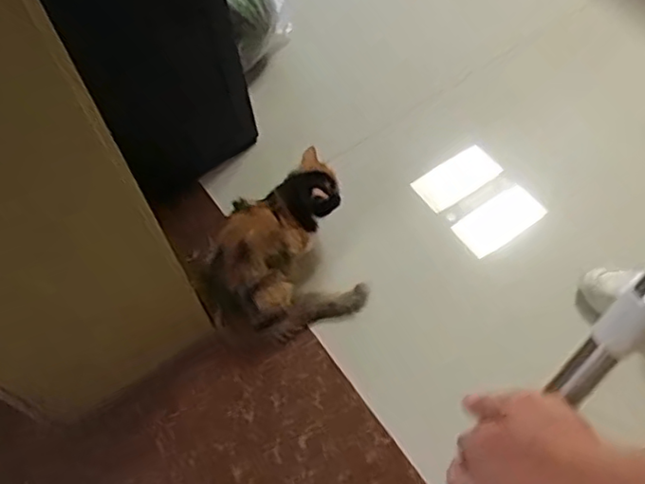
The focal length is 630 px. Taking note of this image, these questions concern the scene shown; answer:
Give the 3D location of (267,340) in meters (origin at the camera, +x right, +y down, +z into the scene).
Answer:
(-0.098, 0.173, 1.107)

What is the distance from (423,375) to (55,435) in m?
0.64

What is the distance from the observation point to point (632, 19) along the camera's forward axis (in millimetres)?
1819

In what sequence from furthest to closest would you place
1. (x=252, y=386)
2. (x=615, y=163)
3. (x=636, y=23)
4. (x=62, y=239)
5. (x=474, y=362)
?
(x=615, y=163), (x=636, y=23), (x=474, y=362), (x=252, y=386), (x=62, y=239)

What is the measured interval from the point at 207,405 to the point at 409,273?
1.501 feet

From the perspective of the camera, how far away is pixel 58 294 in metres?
0.75

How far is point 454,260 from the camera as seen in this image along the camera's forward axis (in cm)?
132.2

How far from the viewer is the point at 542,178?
203.4 cm

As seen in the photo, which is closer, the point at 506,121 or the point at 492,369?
the point at 492,369

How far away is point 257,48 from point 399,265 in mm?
576

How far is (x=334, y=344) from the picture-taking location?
3.682ft

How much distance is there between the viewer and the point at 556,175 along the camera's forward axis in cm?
203.4

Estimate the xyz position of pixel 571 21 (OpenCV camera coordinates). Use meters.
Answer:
(0.695, -0.616, 1.756)

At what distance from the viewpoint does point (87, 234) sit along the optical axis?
0.70m

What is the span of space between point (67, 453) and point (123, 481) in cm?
10.2

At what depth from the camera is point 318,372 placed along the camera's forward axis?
1093 millimetres

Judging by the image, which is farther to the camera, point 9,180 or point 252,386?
point 252,386

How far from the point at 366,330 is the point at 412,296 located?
0.12 meters

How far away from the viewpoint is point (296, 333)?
3.627 ft

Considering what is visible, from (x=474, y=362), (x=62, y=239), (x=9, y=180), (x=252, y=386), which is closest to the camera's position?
(x=9, y=180)

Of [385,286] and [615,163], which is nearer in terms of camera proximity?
[385,286]

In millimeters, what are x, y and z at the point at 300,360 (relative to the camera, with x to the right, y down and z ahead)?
(-39, 206, 1097)

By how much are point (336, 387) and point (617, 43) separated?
1.40 metres
